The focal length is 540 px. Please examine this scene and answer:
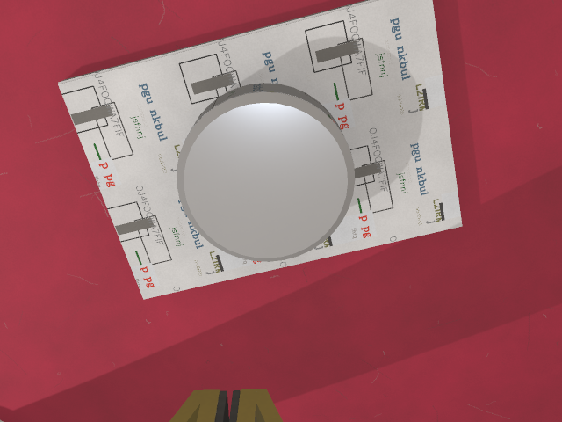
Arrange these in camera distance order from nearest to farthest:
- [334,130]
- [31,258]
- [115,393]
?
[334,130], [31,258], [115,393]

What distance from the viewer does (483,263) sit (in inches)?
12.71

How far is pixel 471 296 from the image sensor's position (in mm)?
331

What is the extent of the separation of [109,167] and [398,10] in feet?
0.545

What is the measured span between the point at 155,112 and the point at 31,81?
0.222 ft

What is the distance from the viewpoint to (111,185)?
288mm

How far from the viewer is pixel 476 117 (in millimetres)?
290

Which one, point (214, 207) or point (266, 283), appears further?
point (266, 283)

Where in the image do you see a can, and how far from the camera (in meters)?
(265, 173), 0.251 meters

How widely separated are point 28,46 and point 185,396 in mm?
231

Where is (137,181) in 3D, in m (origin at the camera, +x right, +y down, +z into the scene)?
(-0.077, -0.016, 0.288)

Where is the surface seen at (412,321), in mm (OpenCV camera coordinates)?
(82, 69, 337)

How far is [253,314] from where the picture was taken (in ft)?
1.093

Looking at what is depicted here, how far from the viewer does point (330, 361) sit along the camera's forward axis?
34.8 centimetres

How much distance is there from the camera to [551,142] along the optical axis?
0.296 meters

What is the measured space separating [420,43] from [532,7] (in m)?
0.061

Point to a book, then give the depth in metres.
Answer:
[312, 55], 0.266 metres

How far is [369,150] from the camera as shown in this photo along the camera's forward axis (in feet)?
0.932

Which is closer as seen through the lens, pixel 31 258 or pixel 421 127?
pixel 421 127
